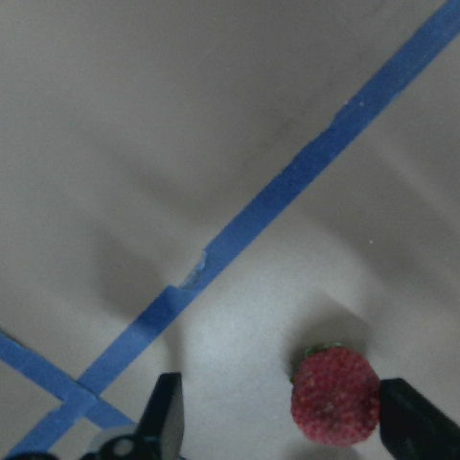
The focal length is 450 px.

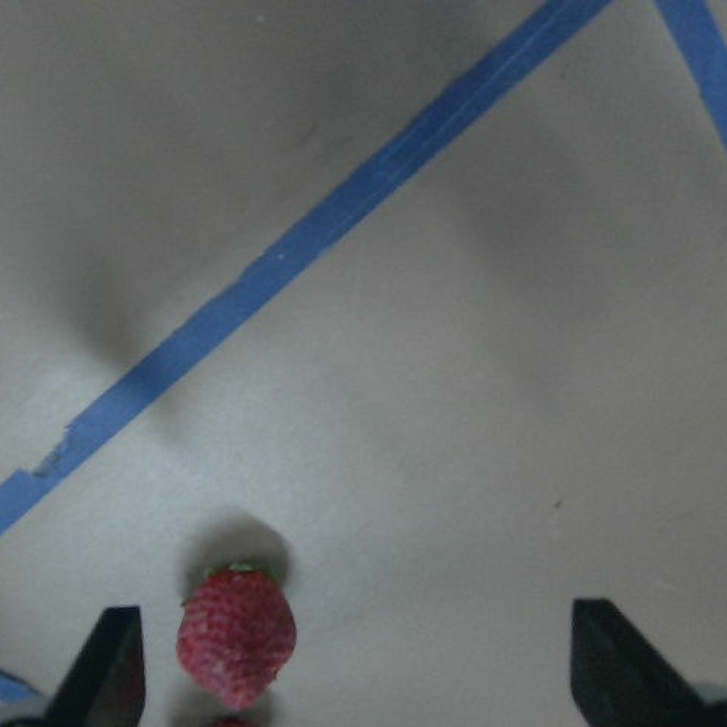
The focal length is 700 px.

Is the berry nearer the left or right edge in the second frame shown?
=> Left.
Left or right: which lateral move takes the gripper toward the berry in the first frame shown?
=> Right.
